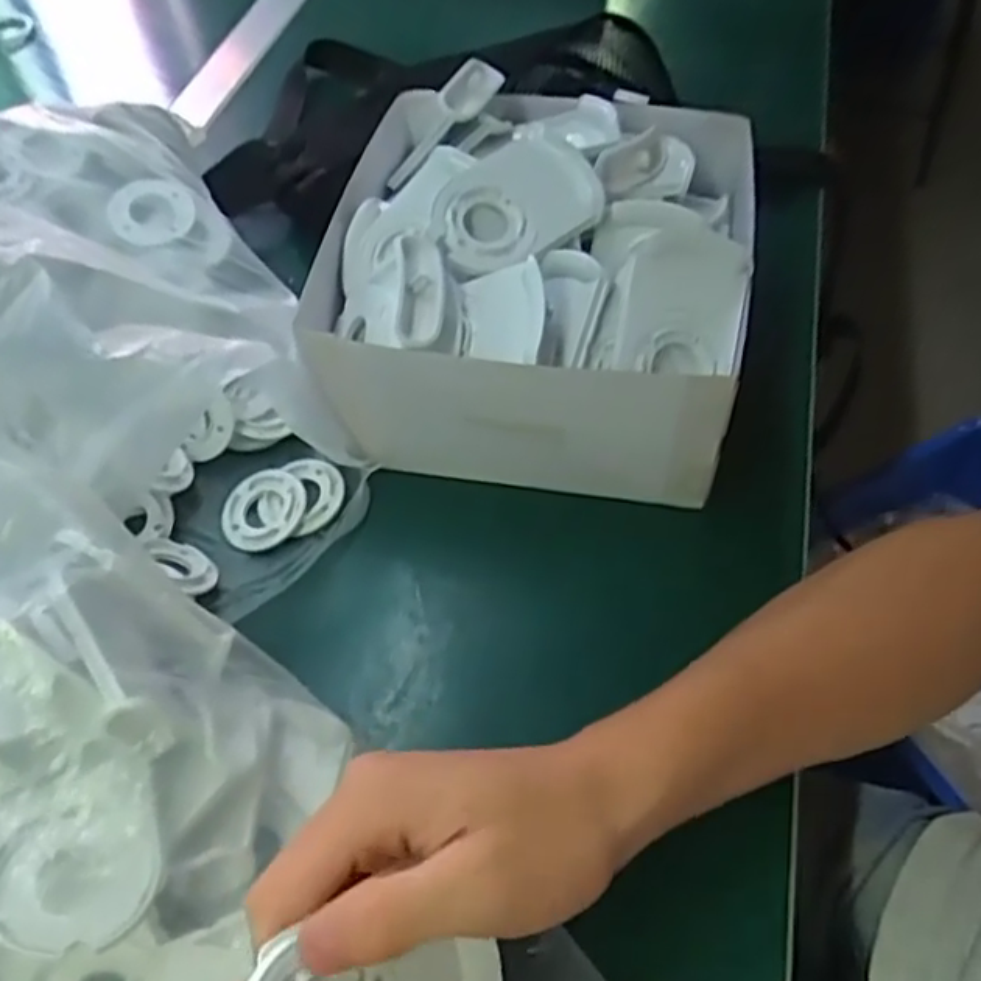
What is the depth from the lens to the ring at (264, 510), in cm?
44.5
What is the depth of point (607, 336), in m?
0.411
